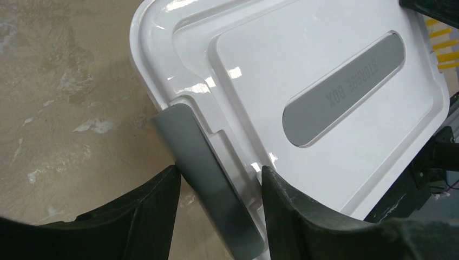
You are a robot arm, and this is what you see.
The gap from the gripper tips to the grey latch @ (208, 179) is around 0.8 inches.
